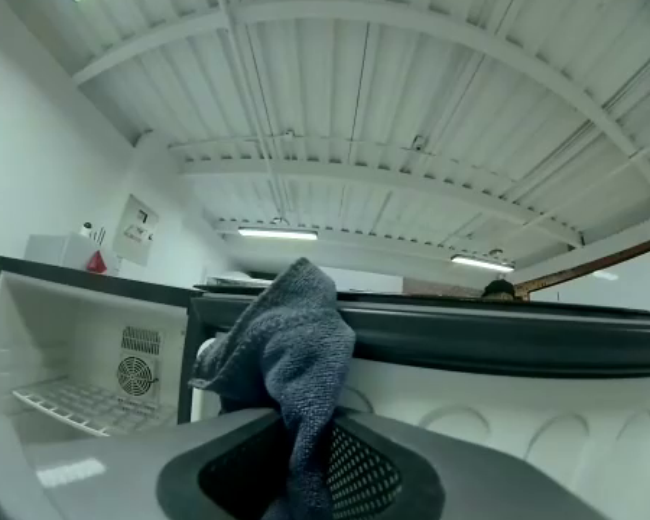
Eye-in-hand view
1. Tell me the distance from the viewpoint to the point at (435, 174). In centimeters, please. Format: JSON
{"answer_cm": 224}
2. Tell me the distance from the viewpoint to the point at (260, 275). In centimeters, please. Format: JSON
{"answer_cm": 421}
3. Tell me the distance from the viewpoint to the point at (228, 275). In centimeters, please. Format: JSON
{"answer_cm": 394}
